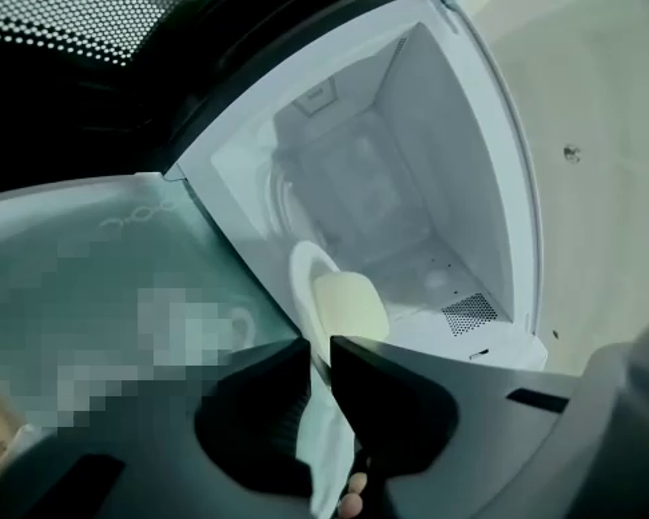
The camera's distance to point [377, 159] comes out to 32.4 centimeters.
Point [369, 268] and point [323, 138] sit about 25.6 centimeters from each other.
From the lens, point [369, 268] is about 39.0 centimeters away.
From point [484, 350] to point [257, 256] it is 25.2 centimeters.
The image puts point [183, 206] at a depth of 14.1 centimeters.
